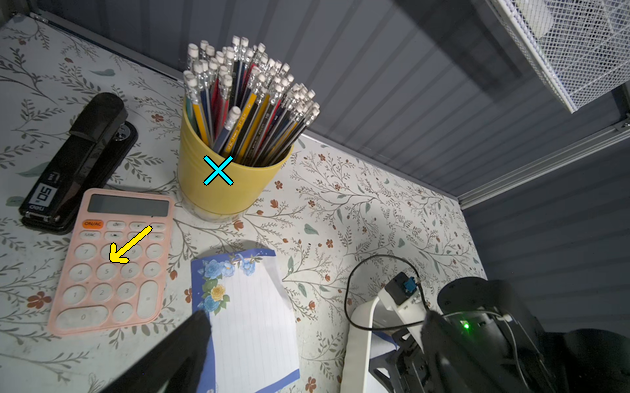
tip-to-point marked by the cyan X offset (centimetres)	left 9.0; up 1.4; forward 13.4
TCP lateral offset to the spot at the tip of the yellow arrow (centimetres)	left 21.6
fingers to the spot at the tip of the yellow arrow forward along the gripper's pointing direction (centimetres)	12.0
